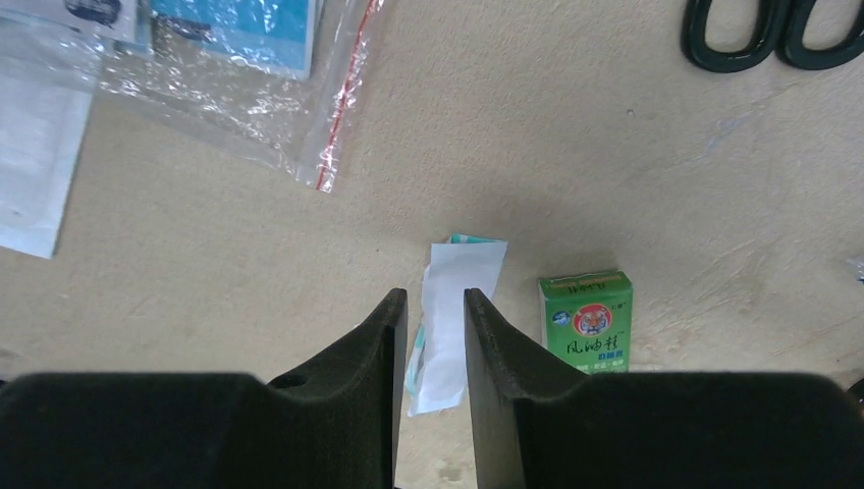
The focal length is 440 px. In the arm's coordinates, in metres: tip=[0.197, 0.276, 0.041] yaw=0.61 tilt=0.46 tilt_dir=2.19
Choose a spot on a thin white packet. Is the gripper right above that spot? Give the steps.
Thin white packet: at (463, 267)
Where the gripper would land: (436, 256)
Offset right in the picture ≈ 0.010 m
Offset up in the picture ≈ -0.006 m
Picture right, in the arm's axes = (cos(yaw), sin(yaw)) = (cos(0.61), sin(0.61)) = (0.820, 0.573)
Picture up, in the arm's axes = (-sin(yaw), cos(yaw)) = (-0.573, 0.820)
Move = offset right × picture right + offset up × picture up = 0.010 × (0.820, 0.573) + (-0.006) × (-0.573, 0.820) = (0.012, 0.001) m
Goal = tip + move = (0.197, 0.276) + (0.012, 0.001) = (0.209, 0.277) m
Length of the move = √(0.012² + 0.001²) = 0.012 m
Lined up (within 0.02 m)? 0.012 < 0.02, so yes
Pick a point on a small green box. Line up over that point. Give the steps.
Small green box: at (586, 301)
Where the gripper would land: (436, 256)
Offset right in the picture ≈ 0.058 m
Offset up in the picture ≈ -0.013 m
Picture right, in the arm's axes = (cos(yaw), sin(yaw)) = (cos(0.61), sin(0.61)) = (0.820, 0.573)
Picture up, in the arm's axes = (-sin(yaw), cos(yaw)) = (-0.573, 0.820)
Move = offset right × picture right + offset up × picture up = 0.058 × (0.820, 0.573) + (-0.013) × (-0.573, 0.820) = (0.055, 0.023) m
Goal = tip + move = (0.197, 0.276) + (0.055, 0.023) = (0.252, 0.299) m
Length of the move = √(0.055² + 0.023²) = 0.060 m
Already lined up (within 0.02 m)? 0.060 ≥ 0.02, so no
